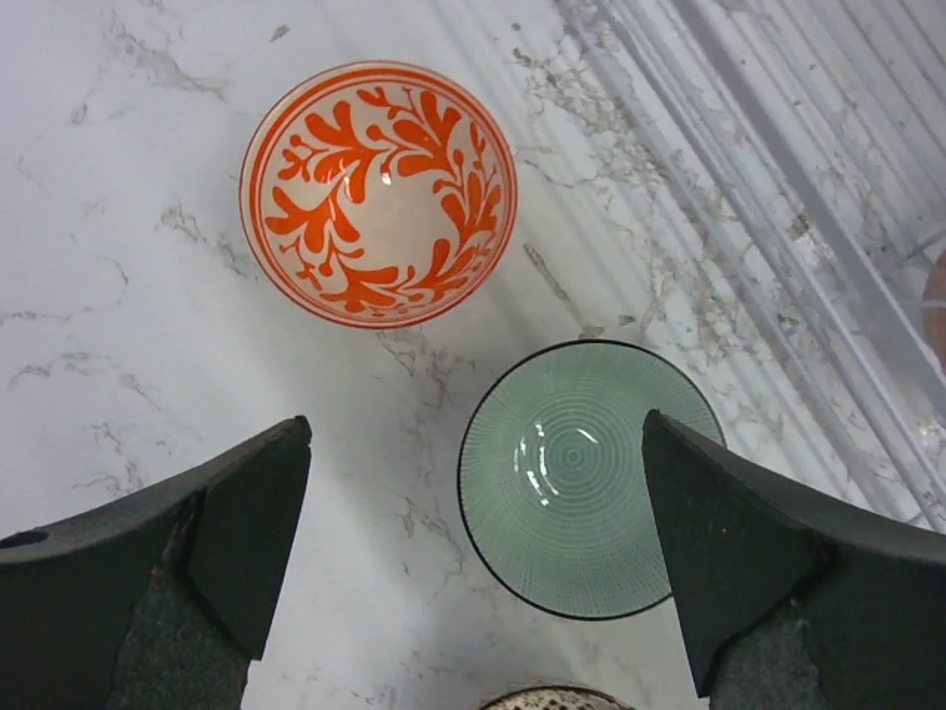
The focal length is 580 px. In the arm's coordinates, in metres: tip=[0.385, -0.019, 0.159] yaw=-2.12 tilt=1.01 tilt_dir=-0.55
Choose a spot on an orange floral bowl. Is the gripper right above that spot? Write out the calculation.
Orange floral bowl: pixel (379, 176)
Where the gripper would land: (478, 430)
Error right in the image ≈ -0.047 m
Error up in the image ≈ 0.123 m
Image right, in the arm's axes = (cos(yaw), sin(yaw)) = (cos(-2.12), sin(-2.12)) = (-0.522, -0.853)
Image up, in the arm's axes = (-sin(yaw), cos(yaw)) = (0.853, -0.522)
Move = error right × image right + error up × image up = -0.047 × (-0.522, -0.853) + 0.123 × (0.853, -0.522) = (0.129, -0.024) m
Target = tip + move = (0.385, -0.019) + (0.129, -0.024) = (0.514, -0.043) m
Distance to move = √(0.129² + (-0.024)²) = 0.131 m
Lined up (within 0.02 m)? 0.131 ≥ 0.02, so no
